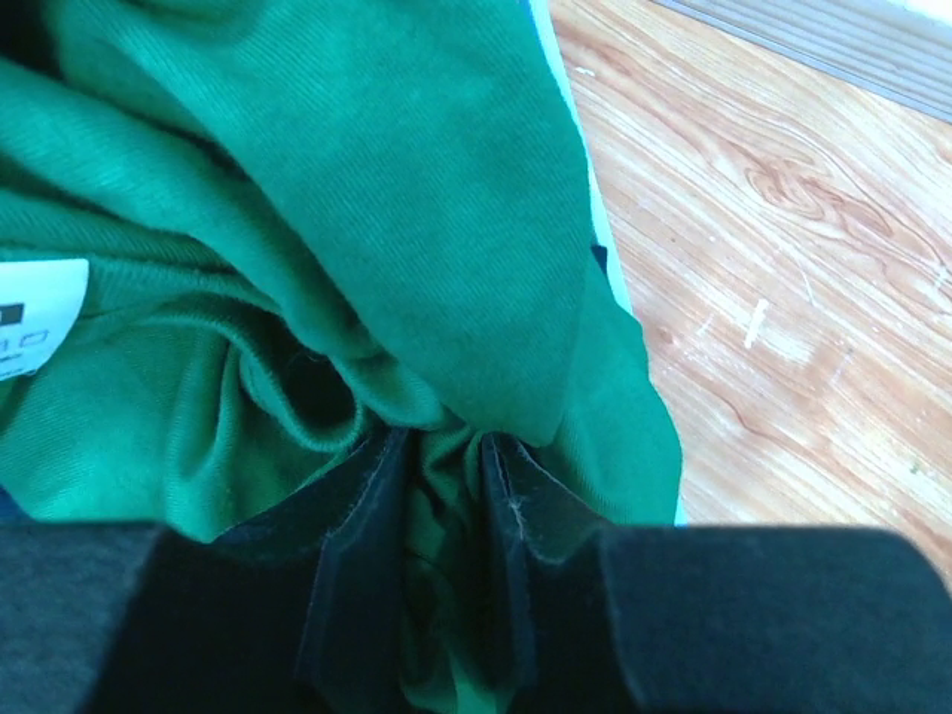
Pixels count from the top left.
| the green garment seen at (322, 201) left-right relation to gripper | left |
